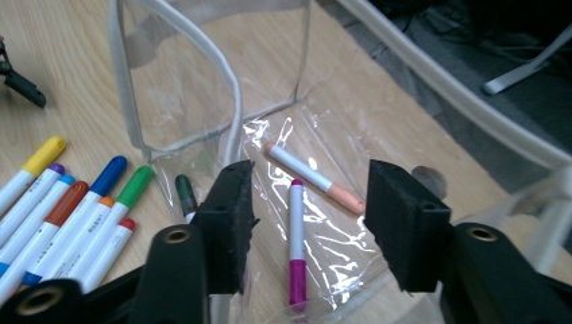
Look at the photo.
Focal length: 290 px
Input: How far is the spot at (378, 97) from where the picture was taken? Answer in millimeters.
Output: 423 millimeters.
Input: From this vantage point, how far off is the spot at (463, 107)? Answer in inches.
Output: 5.7 inches.
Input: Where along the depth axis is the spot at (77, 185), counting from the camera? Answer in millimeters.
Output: 290 millimeters.
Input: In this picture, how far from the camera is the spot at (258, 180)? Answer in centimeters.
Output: 33.4 centimeters.
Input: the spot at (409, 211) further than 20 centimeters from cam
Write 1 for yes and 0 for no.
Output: 0
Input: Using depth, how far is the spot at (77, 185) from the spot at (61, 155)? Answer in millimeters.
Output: 54 millimeters.
